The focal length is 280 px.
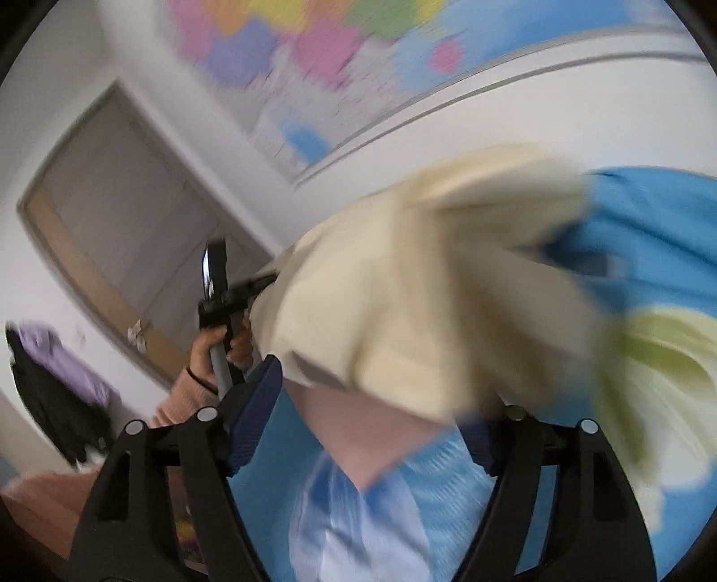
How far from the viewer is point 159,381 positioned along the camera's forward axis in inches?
42.78

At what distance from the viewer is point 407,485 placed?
0.473 ft

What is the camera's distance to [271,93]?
0.332m

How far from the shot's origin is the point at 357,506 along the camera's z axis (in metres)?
0.151

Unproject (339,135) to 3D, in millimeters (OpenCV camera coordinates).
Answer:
(-30, -215, 342)

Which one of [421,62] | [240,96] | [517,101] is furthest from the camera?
[240,96]

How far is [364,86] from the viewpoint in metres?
0.236

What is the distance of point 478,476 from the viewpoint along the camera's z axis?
12.4 cm

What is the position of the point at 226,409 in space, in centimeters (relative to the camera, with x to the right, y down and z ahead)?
(-4.3, 3.9, 7.5)

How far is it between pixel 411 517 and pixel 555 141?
291 millimetres

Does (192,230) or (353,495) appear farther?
(192,230)

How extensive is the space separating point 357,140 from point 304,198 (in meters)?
0.324

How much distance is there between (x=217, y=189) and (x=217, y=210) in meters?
0.097

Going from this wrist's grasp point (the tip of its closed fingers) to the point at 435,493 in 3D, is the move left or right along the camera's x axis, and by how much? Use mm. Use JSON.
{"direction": "right", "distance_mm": 45}

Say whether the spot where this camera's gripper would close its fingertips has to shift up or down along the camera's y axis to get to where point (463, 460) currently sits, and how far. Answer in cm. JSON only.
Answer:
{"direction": "down", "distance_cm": 6.9}

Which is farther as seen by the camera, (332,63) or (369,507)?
(332,63)

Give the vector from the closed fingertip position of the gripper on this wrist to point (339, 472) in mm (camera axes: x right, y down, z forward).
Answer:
(-17, 108, 53)

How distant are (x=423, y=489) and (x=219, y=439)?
0.136 m

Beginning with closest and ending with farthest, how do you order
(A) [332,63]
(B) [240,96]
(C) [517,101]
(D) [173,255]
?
(C) [517,101] → (A) [332,63] → (B) [240,96] → (D) [173,255]

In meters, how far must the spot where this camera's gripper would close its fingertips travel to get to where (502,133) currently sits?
0.221

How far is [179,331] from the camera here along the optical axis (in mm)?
1118

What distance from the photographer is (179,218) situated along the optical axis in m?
1.041

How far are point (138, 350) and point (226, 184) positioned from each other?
0.945m

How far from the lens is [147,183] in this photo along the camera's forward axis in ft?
3.068

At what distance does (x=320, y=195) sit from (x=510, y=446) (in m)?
0.563

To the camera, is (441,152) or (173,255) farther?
(173,255)

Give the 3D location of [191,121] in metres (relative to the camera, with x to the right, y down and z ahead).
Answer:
(-0.547, -0.543, 0.645)
